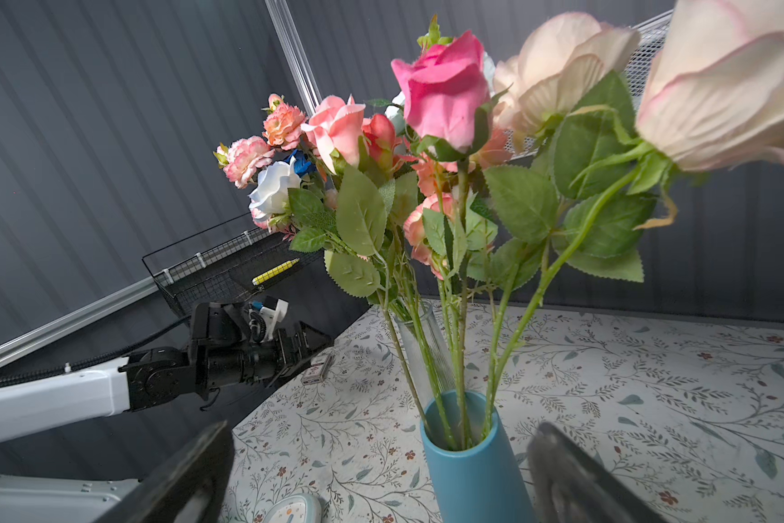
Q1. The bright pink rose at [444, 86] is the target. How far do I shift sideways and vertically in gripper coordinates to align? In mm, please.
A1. 35 millimetres to the right / 94 millimetres up

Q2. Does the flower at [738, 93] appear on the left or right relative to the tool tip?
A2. Right

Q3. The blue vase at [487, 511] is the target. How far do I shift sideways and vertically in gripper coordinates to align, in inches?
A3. 3.5 inches to the right / 7.7 inches down

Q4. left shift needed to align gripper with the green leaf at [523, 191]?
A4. No

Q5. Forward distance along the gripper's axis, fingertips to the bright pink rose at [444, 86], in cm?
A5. 11.9 centimetres

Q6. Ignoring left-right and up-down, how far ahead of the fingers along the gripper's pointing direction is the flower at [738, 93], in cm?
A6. 5.7 centimetres

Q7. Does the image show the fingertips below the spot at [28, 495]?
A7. No

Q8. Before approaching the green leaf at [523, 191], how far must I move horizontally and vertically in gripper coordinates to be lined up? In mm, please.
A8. 81 millimetres to the right / 45 millimetres up

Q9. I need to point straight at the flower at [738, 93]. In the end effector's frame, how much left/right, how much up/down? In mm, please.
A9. 126 millimetres to the right / 90 millimetres up

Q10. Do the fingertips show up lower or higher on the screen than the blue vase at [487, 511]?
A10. Higher

